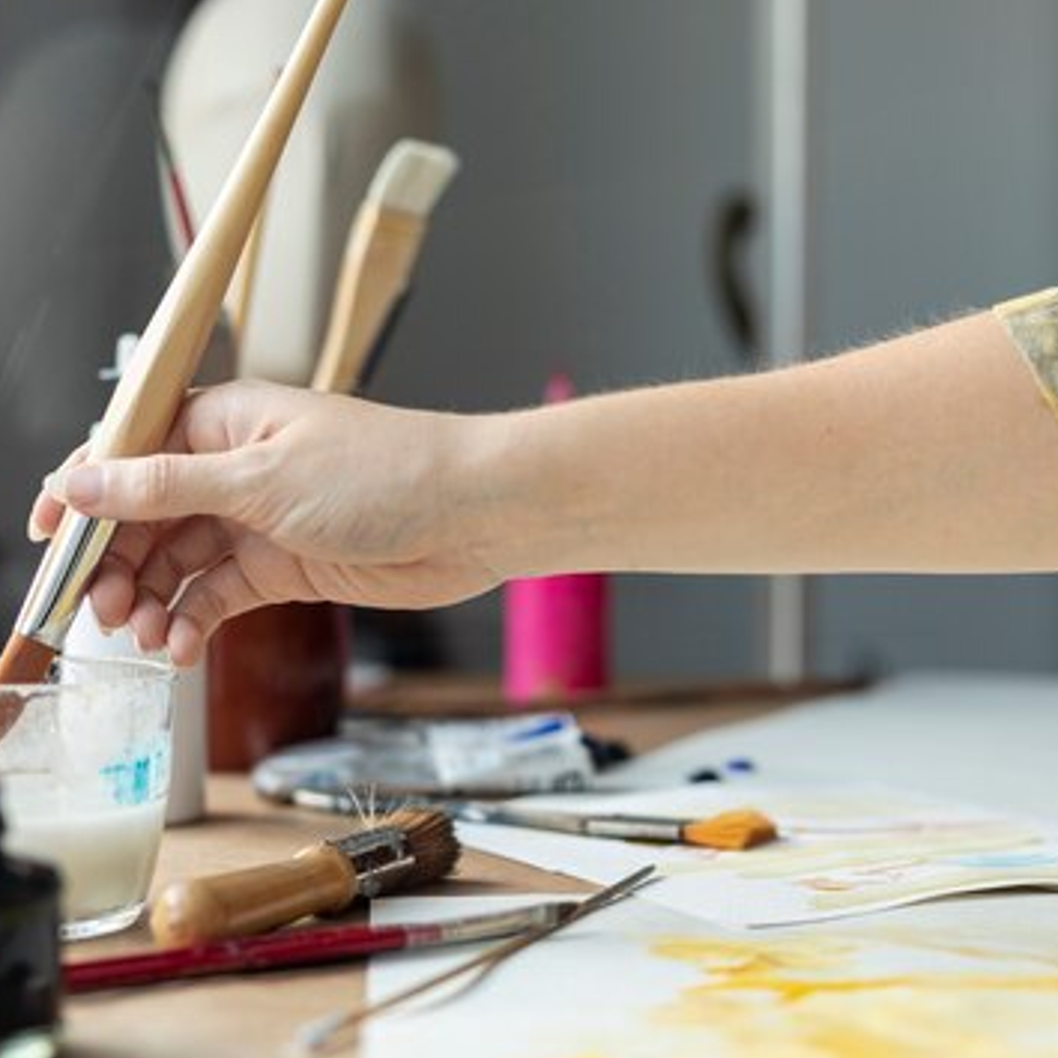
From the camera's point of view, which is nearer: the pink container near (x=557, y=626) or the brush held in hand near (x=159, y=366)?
The brush held in hand.
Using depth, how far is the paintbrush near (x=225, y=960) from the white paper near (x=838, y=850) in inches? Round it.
Estimated: 11 in.
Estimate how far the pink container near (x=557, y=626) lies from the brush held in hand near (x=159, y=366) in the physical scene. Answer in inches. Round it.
It's about 24 in.
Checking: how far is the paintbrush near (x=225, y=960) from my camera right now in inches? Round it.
It's 36 in away.
